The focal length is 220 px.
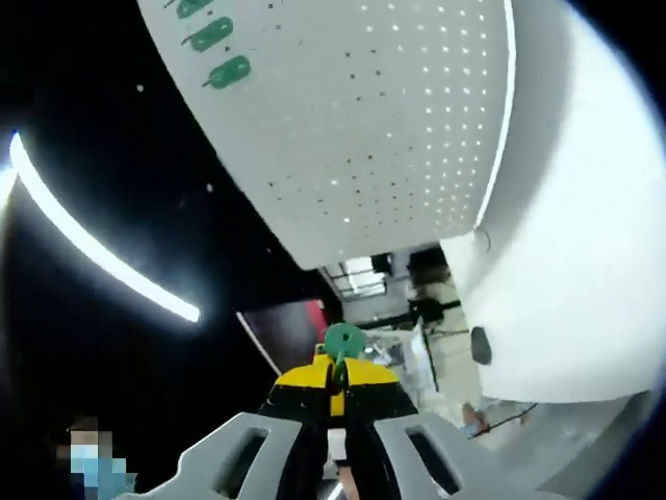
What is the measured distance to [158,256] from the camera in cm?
159.8

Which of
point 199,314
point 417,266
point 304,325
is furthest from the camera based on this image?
point 417,266

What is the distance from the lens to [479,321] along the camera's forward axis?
44.2 cm

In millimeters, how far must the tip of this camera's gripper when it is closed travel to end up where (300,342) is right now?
743

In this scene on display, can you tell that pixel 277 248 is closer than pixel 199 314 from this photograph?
No

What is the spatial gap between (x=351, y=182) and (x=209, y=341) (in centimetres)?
249.8

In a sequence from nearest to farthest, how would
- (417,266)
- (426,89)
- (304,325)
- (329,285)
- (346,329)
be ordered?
(346,329), (426,89), (304,325), (417,266), (329,285)

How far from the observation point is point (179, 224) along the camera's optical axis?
1.876m

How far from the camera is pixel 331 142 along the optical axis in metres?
0.225

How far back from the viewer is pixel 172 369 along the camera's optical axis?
57.46 inches

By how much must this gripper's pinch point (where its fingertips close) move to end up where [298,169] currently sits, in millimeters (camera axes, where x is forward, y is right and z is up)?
(125, -59, 164)

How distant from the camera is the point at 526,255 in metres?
0.235

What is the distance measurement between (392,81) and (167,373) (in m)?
2.400

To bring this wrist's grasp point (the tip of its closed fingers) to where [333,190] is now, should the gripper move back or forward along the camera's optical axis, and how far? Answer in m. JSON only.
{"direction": "forward", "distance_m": 0.158}

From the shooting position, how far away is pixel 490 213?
1.043 ft

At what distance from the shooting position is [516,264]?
0.264 meters

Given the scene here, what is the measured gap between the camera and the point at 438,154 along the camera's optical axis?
0.244m

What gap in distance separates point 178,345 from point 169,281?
24.85 inches

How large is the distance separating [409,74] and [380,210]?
0.205 m

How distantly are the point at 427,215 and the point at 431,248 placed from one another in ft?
7.821

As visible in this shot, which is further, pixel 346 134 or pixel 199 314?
pixel 199 314

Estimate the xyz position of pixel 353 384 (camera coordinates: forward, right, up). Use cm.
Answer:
(8.1, 0.7, -5.3)

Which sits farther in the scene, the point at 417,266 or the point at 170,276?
the point at 417,266

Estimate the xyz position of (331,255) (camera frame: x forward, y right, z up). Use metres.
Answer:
(0.416, -0.011, 0.004)

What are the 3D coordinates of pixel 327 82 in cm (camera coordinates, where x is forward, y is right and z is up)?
(16.5, -1.0, 17.0)

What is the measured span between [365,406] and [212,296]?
2.653 meters

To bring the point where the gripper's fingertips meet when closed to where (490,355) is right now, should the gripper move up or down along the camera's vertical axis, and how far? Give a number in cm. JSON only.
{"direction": "down", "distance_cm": 16.6}
